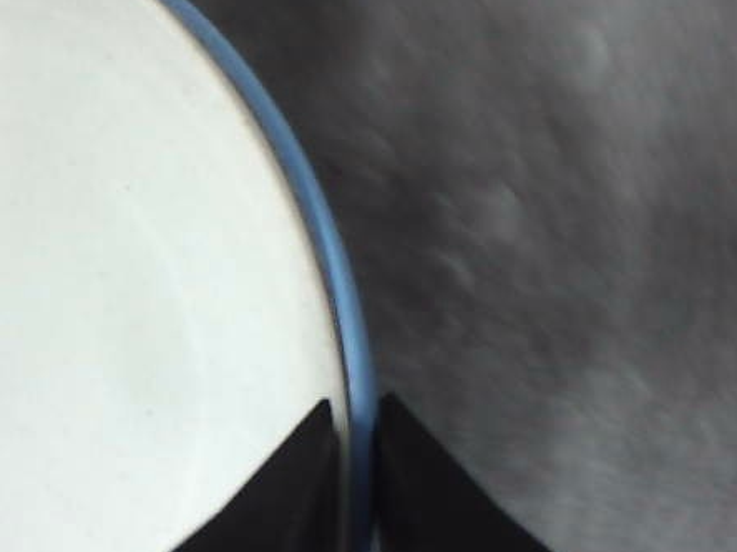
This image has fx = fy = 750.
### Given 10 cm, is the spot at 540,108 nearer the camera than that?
nope

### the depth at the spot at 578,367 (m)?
Close to 0.177 m.

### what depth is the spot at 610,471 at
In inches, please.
The depth is 6.8 in.

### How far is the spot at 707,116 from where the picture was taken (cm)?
Its depth is about 17.2 cm.

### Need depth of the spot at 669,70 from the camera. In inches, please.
About 6.9 in.

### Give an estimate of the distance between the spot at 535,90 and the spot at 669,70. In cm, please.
The distance is about 3.1 cm.

